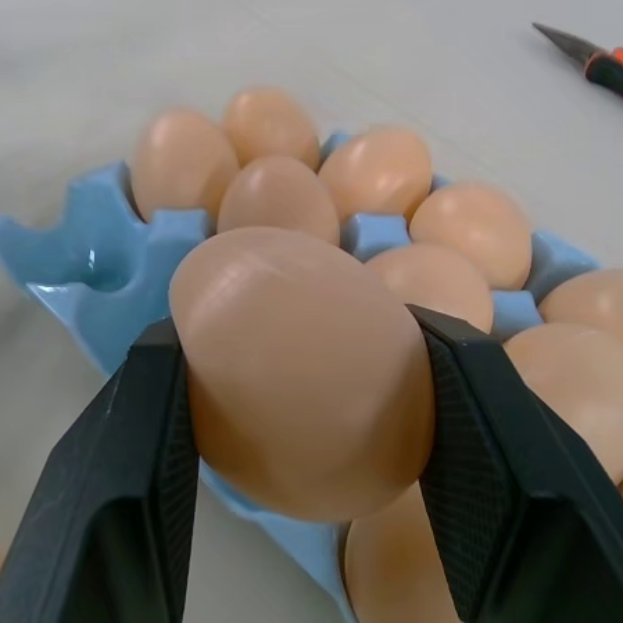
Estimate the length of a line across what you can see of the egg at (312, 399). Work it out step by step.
Actual size ≈ 4.5 cm
Endpoints: (280, 229), (335, 521)
Apparent size = sqrt((335 - 280)^2 + (521 - 229)^2) = 297 px
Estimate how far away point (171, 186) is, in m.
0.199
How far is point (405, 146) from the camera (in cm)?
20.1
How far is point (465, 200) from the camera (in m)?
0.178
